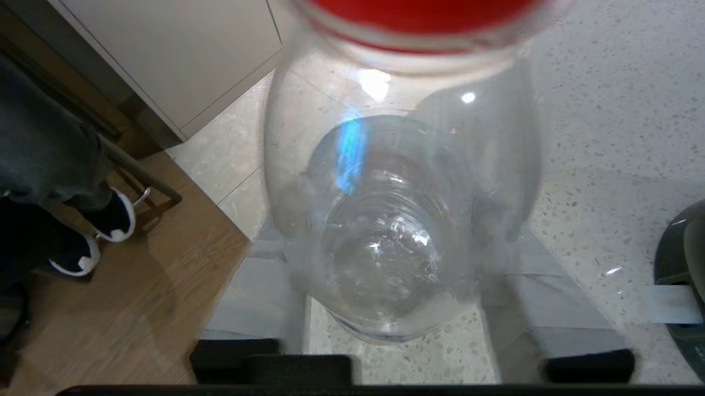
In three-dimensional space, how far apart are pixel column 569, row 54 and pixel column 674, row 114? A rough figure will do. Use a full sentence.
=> As the crow flies, pixel column 569, row 54 to pixel column 674, row 114 is 3 inches.
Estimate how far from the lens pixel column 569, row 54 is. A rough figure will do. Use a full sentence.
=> The camera sees pixel column 569, row 54 at a depth of 11 inches.
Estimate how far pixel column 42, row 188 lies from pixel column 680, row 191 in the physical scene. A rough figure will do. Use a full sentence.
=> The distance of pixel column 680, row 191 from pixel column 42, row 188 is about 33 inches.
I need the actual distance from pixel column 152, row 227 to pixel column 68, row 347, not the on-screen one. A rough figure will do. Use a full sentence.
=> Pixel column 152, row 227 and pixel column 68, row 347 sit about 17 inches from each other.
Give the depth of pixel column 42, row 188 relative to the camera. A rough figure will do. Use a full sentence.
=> Pixel column 42, row 188 appears at a camera distance of 24 inches.
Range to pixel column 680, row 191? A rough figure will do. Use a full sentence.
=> The camera sees pixel column 680, row 191 at a depth of 9 inches.
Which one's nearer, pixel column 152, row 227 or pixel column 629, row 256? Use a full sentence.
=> Depth-wise, of pixel column 152, row 227 and pixel column 629, row 256, the nearer is pixel column 629, row 256.
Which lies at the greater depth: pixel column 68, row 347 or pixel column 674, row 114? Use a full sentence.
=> Ranking pixel column 68, row 347 and pixel column 674, row 114 by depth, the farther comes out as pixel column 68, row 347.
